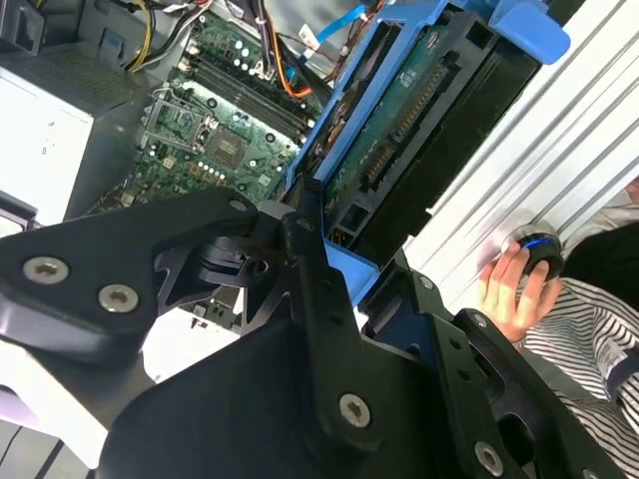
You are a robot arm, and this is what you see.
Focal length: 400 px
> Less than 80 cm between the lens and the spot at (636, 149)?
Yes.
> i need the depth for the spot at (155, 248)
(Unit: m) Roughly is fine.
0.08 m.
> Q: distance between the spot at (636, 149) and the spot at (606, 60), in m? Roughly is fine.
0.12 m.
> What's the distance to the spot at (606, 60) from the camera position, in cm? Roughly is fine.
42 cm.
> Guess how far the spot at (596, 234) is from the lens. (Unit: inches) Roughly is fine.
30 in.
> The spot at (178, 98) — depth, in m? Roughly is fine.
0.44 m.
